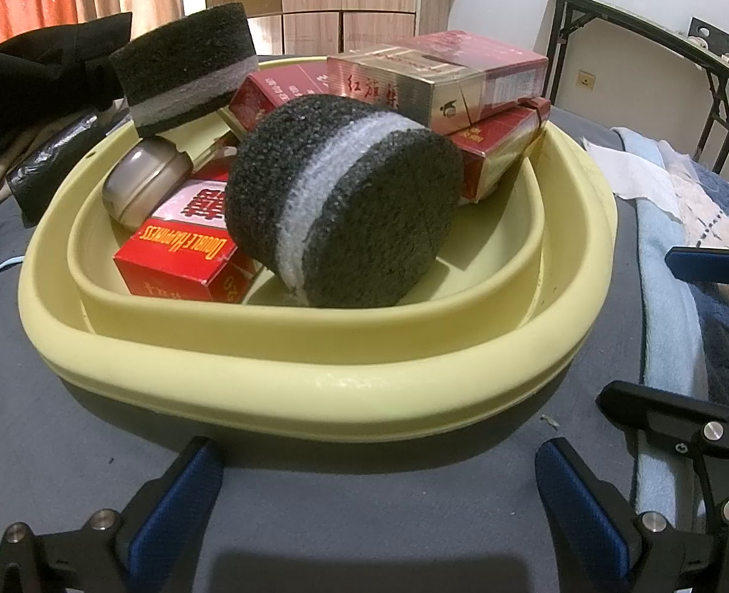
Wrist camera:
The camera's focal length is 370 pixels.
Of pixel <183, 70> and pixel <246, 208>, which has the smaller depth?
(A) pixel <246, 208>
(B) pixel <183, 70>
A
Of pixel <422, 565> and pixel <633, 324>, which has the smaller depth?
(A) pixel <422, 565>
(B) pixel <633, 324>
A
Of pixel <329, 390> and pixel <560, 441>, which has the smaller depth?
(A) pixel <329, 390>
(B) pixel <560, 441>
A
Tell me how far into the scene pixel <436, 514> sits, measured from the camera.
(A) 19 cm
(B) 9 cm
B
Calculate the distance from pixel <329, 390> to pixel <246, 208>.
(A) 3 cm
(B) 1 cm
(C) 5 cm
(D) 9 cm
C
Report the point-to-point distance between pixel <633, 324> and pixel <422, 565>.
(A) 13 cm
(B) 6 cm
A
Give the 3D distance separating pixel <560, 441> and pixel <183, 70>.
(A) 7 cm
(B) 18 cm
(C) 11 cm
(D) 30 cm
B
